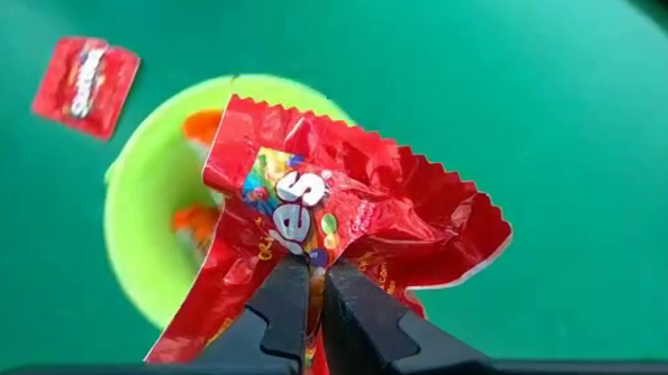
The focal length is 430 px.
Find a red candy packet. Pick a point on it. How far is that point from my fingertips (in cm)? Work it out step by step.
Where the fingertips would meet: pixel (323, 280), depth ≈ 10.9 cm
Red candy packet: pixel (92, 69), depth ≈ 36.0 cm
Forward = object depth - fingertip depth = 36.0 - 10.9 = 25.1 cm
Right of the fingertips ≈ -17.2 cm
Down from the fingertips ≈ -13.6 cm
Distance = √(forward² + right² + down²) = √(25.1² + (-17.2)² + (-13.6)²) = 33.3 cm
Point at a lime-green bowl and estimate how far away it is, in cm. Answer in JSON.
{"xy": [152, 177], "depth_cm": 25.7}
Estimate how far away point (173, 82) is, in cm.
36.3
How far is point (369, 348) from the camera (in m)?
0.07
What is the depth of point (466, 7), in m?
0.35
